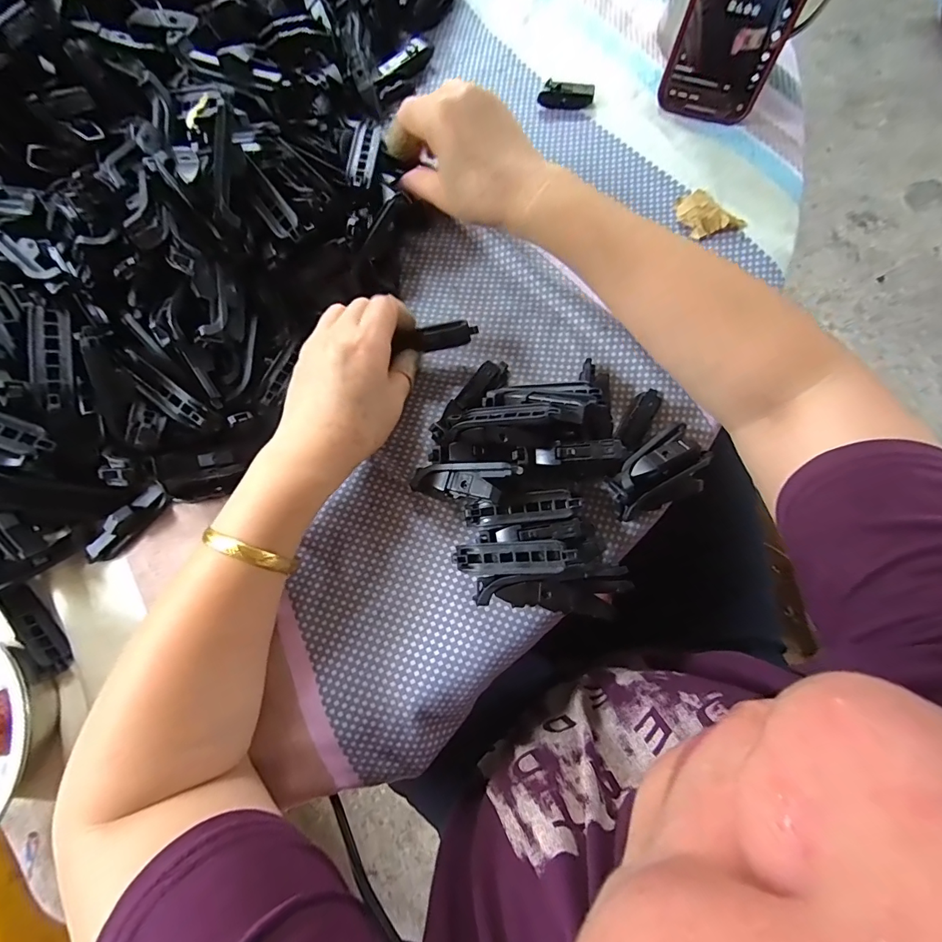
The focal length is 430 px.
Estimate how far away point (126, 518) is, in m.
0.28
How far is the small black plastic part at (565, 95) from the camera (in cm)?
35.9
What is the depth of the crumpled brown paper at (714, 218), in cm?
32.8
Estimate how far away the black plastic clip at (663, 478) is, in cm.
27.8
